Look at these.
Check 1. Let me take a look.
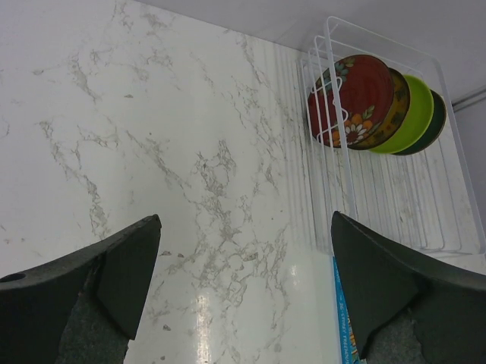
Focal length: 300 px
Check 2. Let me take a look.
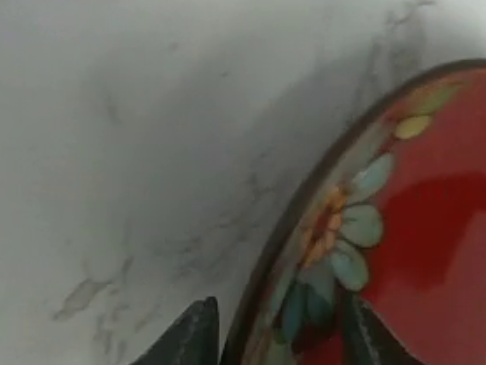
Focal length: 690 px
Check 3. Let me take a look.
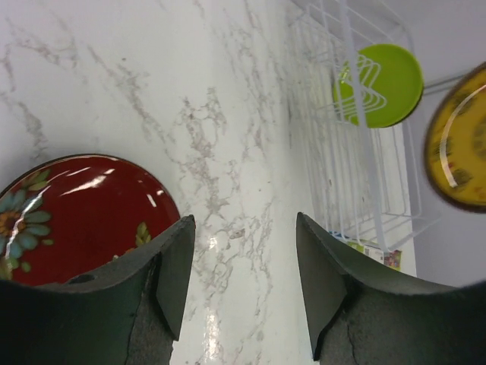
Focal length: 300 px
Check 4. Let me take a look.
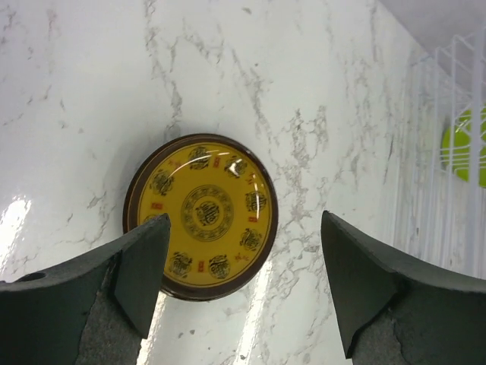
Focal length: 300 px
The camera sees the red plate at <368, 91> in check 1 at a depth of 47.4 cm.
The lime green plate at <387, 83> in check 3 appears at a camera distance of 52.9 cm.
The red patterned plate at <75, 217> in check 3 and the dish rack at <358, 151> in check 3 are 54.5 cm apart.
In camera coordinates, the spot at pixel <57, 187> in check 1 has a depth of 35.7 cm.
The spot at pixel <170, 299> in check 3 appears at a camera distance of 10.4 cm.
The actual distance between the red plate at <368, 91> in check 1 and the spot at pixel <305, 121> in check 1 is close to 12.5 cm.
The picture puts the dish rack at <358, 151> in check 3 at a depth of 62.8 cm.
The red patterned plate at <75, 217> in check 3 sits 24.5 cm from the camera.
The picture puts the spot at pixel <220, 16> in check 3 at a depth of 39.8 cm.
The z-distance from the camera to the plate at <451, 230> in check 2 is 17.6 cm.
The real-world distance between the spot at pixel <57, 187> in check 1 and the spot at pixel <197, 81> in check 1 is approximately 25.8 cm.
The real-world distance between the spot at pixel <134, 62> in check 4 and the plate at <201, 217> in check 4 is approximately 15.6 cm.
